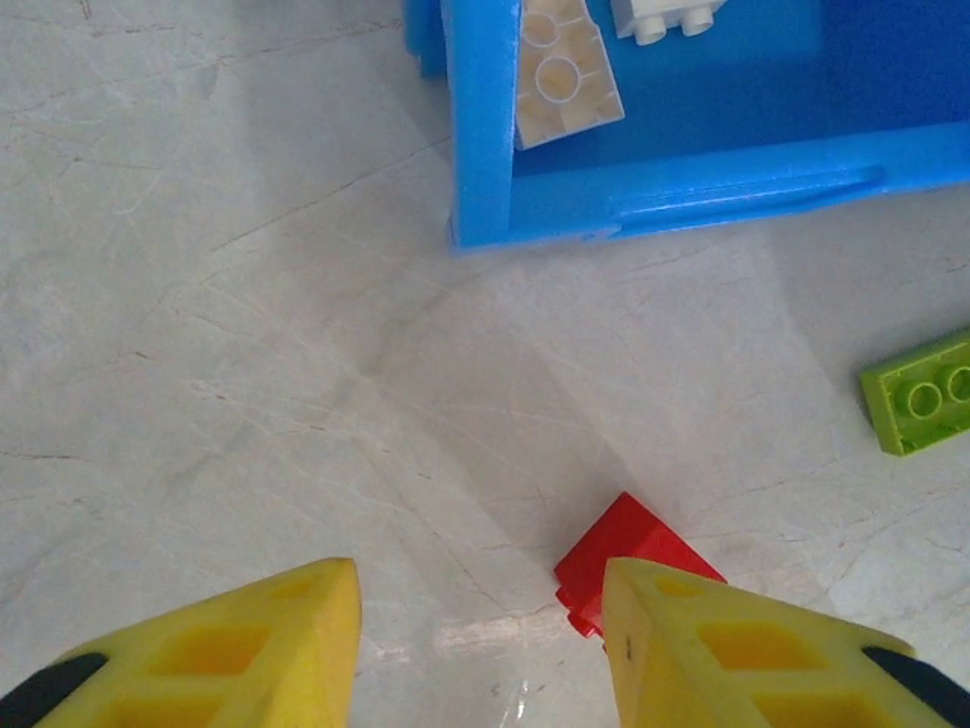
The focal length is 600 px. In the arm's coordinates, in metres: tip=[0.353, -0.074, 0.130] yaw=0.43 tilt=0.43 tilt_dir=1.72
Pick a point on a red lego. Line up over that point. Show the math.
Red lego: at (628, 530)
Spot straight below the gripper: (438, 457)
Gap right in the picture ≈ 0.060 m
Gap up in the picture ≈ -0.022 m
Picture right, in the arm's axes = (cos(yaw), sin(yaw)) = (cos(0.43), sin(0.43)) = (0.909, 0.417)
Picture up, in the arm's axes = (-sin(yaw), cos(yaw)) = (-0.417, 0.909)
Move = gap right * picture right + gap up * picture up = 0.060 * (0.909, 0.417) + (-0.022) * (-0.417, 0.909) = (0.064, 0.005) m
Target = tip + move = (0.353, -0.074) + (0.064, 0.005) = (0.417, -0.069) m
Length of the move = sqrt(0.064^2 + 0.005^2) = 0.064 m
Lined up already (within 0.02 m)? 0.064 >= 0.02, so no
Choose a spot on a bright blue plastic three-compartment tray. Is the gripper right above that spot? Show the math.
Bright blue plastic three-compartment tray: at (807, 105)
Spot straight below the gripper: (438, 457)
Gap right in the picture ≈ 0.127 m
Gap up in the picture ≈ 0.118 m
Picture right, in the arm's axes = (cos(yaw), sin(yaw)) = (cos(0.43), sin(0.43)) = (0.909, 0.417)
Picture up, in the arm's axes = (-sin(yaw), cos(yaw)) = (-0.417, 0.909)
Move = gap right * picture right + gap up * picture up = 0.127 * (0.909, 0.417) + 0.118 * (-0.417, 0.909) = (0.066, 0.160) m
Target = tip + move = (0.353, -0.074) + (0.066, 0.160) = (0.419, 0.086) m
Length of the move = sqrt(0.066^2 + 0.160^2) = 0.173 m
Lined up (within 0.02 m)? 0.173 >= 0.02, so no
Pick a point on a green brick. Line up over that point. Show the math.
Green brick: at (917, 393)
Spot straight below the gripper: (438, 457)
Gap right in the picture ≈ 0.173 m
Gap up in the picture ≈ 0.019 m
Picture right, in the arm's axes = (cos(yaw), sin(yaw)) = (cos(0.43), sin(0.43)) = (0.909, 0.417)
Picture up, in the arm's axes = (-sin(yaw), cos(yaw)) = (-0.417, 0.909)
Move = gap right * picture right + gap up * picture up = 0.173 * (0.909, 0.417) + 0.019 * (-0.417, 0.909) = (0.149, 0.089) m
Target = tip + move = (0.353, -0.074) + (0.149, 0.089) = (0.502, 0.015) m
Length of the move = sqrt(0.149^2 + 0.089^2) = 0.174 m
Lined up already (within 0.02 m)? 0.174 >= 0.02, so no
